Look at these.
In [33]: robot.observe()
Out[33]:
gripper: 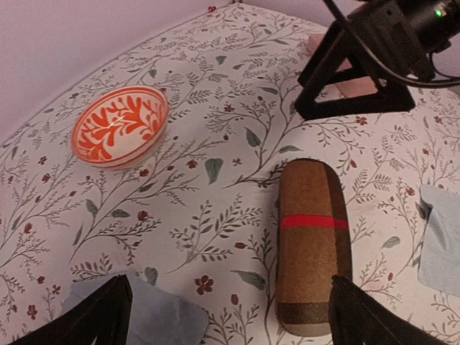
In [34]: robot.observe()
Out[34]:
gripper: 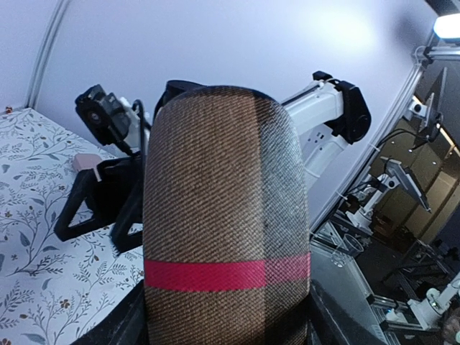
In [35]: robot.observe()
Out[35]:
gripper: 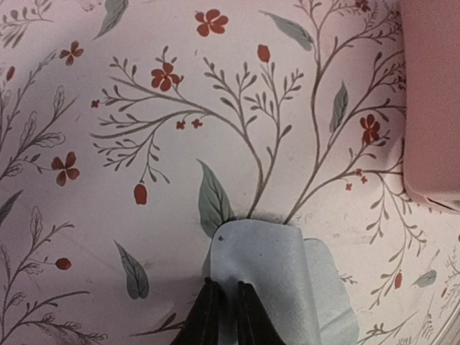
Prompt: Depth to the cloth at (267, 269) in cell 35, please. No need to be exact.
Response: Approx. 10 cm.

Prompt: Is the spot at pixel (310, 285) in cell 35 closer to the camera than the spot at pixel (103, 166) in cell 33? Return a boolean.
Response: True

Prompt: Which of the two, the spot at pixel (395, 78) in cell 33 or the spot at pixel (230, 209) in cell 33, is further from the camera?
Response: The spot at pixel (230, 209) in cell 33.

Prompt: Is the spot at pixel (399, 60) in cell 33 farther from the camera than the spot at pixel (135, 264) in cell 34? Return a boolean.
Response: False

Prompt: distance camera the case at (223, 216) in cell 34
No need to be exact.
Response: Approx. 7 cm.

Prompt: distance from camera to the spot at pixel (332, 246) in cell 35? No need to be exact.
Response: Approx. 10 cm.

